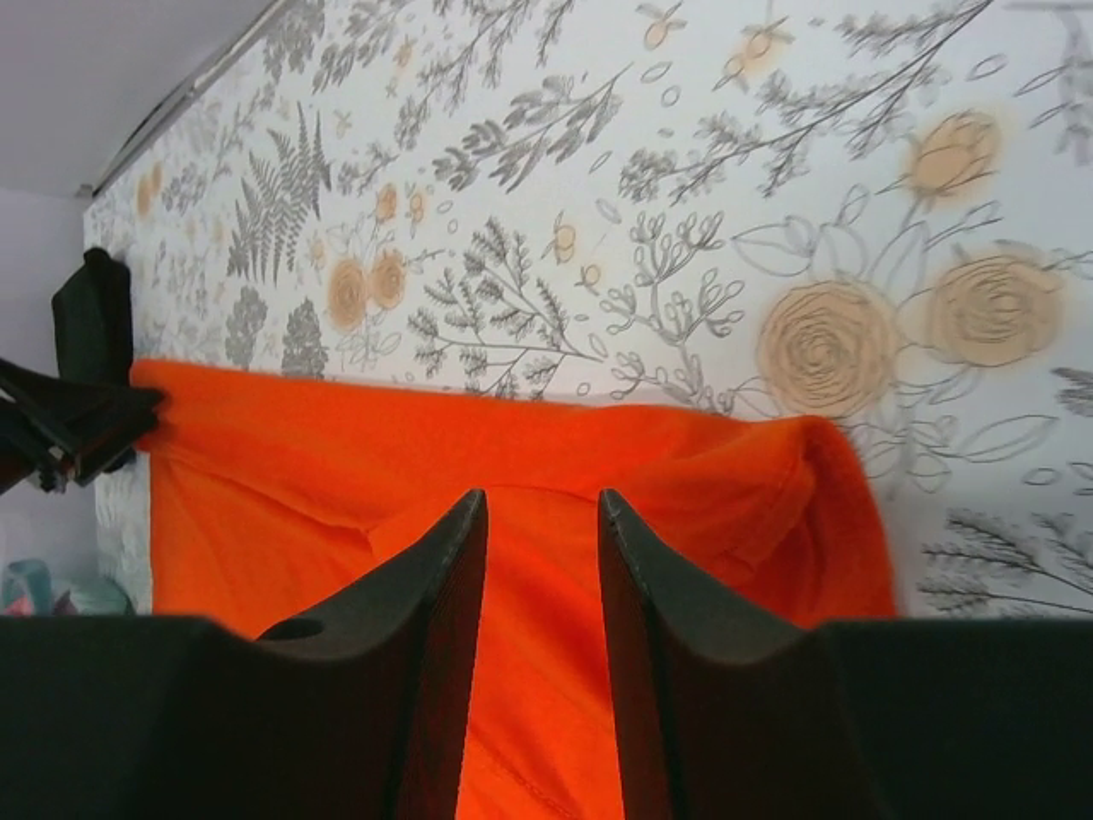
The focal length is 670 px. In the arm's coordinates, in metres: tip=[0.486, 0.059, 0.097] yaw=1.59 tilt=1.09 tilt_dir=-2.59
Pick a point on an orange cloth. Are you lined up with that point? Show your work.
Orange cloth: at (291, 486)
Going straight down, the gripper lands at: (691, 483)
Gap right in the picture ≈ -0.287 m
Gap up in the picture ≈ -0.025 m
Picture right, in the arm's axes = (cos(yaw), sin(yaw)) = (cos(1.59), sin(1.59)) = (-0.019, 1.000)
Picture up, in the arm's axes = (-sin(yaw), cos(yaw)) = (-1.000, -0.019)
Move = gap right × picture right + gap up × picture up = -0.287 × (-0.019, 1.000) + (-0.025) × (-1.000, -0.019) = (0.030, -0.287) m
New position = tip + move = (0.486, 0.059) + (0.030, -0.287) = (0.516, -0.228) m
Distance to move = √(0.030² + (-0.287)²) = 0.289 m
Lined up (within 0.02 m)? 0.289 ≥ 0.02, so no
